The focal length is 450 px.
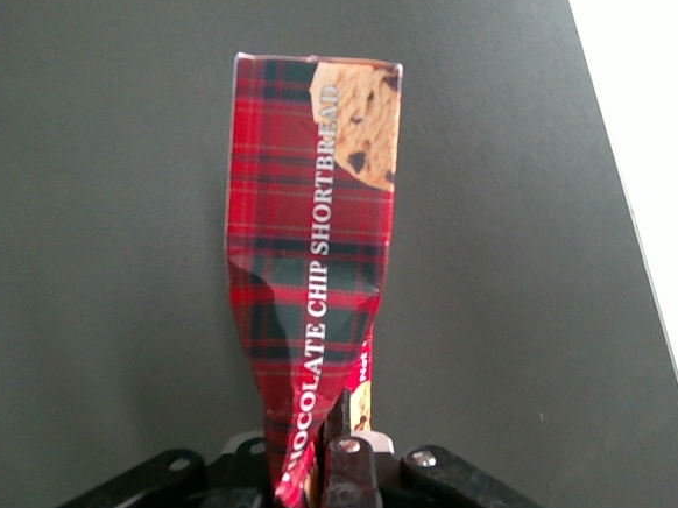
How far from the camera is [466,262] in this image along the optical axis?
22.5 cm

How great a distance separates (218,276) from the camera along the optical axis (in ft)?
0.664

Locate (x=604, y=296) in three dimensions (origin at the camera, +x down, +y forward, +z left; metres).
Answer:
(0.023, 0.244, -0.145)

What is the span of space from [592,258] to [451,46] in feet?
0.446

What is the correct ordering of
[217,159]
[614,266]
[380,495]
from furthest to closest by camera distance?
[614,266]
[217,159]
[380,495]

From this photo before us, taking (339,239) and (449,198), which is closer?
(339,239)

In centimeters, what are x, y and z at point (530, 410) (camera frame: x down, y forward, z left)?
(8.1, 22.9, -9.9)

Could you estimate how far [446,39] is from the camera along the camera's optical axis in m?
0.231

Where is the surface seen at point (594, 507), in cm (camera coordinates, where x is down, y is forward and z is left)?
(13.4, 23.4, -13.6)

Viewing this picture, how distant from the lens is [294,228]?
0.313ft

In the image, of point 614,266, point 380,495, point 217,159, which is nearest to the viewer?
point 380,495

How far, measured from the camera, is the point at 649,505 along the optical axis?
0.793 ft

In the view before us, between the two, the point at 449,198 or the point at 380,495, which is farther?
the point at 449,198

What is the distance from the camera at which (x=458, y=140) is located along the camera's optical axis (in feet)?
0.750

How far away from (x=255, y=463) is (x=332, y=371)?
36 millimetres

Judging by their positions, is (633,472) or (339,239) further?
(633,472)

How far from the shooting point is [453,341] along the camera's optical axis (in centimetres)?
22.1

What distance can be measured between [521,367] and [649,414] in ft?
0.284

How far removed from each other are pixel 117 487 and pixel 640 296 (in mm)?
267

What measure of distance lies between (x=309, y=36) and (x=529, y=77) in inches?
4.68

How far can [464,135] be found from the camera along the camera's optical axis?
0.229 m

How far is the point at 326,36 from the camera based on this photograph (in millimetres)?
220

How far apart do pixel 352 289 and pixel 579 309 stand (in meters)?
0.193
